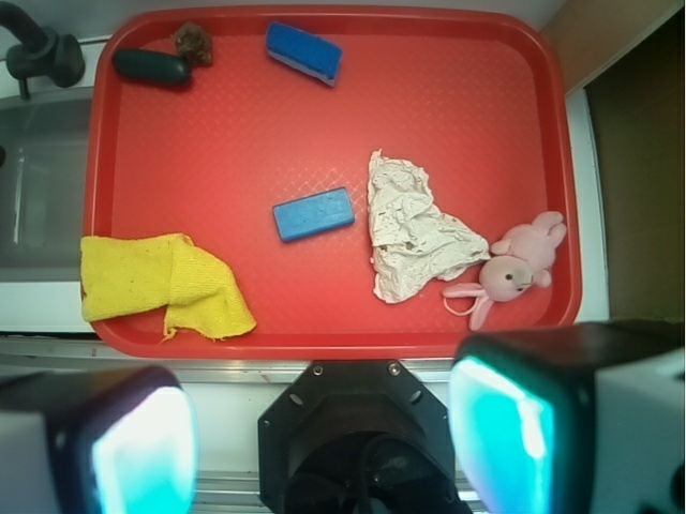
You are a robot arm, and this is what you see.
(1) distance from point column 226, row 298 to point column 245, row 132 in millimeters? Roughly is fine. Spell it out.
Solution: One hundred fifty-one millimetres.
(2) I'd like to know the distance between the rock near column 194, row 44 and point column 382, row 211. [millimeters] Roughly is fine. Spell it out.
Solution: Two hundred twenty-seven millimetres.
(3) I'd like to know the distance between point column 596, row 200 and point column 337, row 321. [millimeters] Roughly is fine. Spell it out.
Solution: Two hundred eighty-three millimetres.
